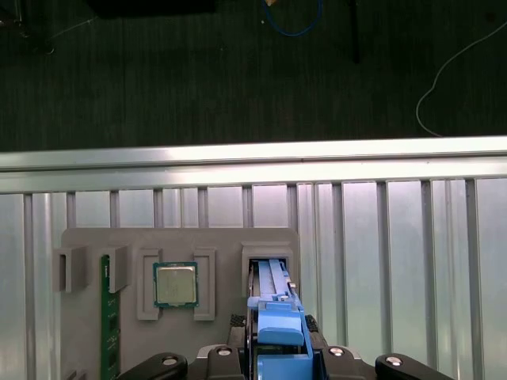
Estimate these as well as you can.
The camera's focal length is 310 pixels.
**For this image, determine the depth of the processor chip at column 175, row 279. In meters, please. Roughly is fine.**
About 0.26 m

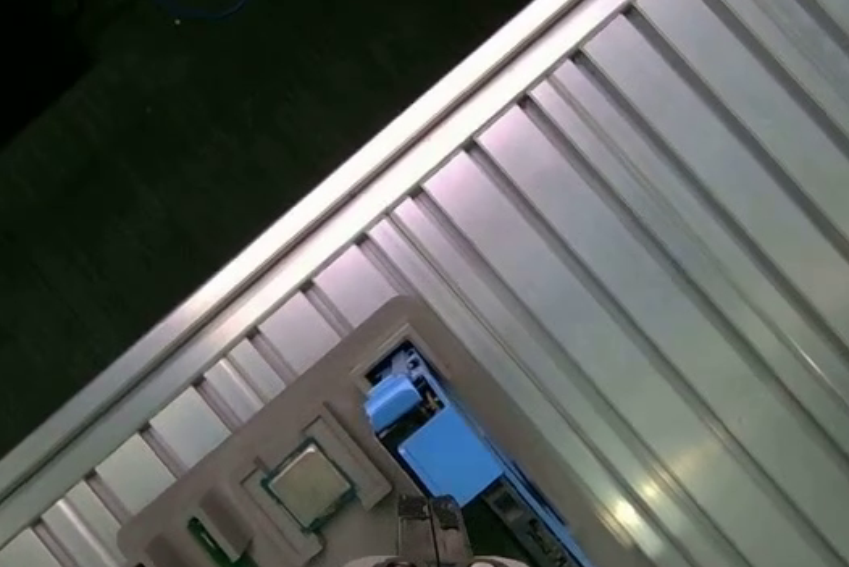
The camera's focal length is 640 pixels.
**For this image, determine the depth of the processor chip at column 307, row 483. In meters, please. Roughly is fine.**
About 0.33 m

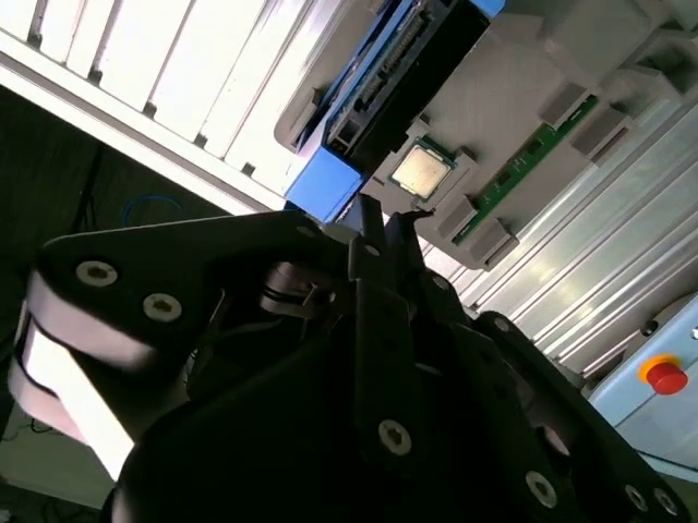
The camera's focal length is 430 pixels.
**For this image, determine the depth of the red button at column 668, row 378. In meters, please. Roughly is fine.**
About 0.37 m

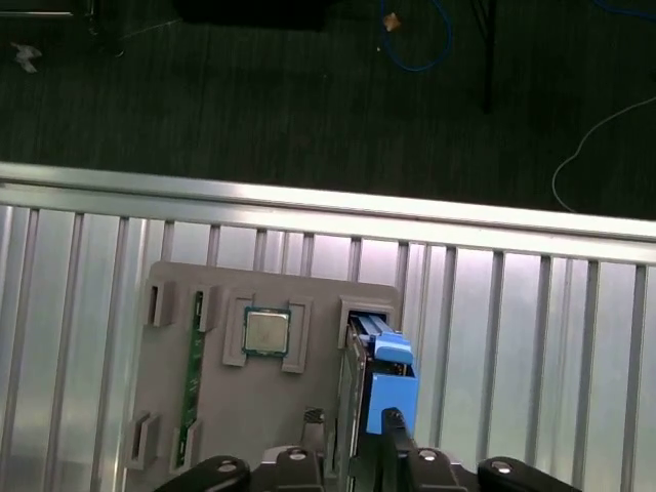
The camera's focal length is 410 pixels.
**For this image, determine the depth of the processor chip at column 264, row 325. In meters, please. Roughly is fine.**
About 0.32 m

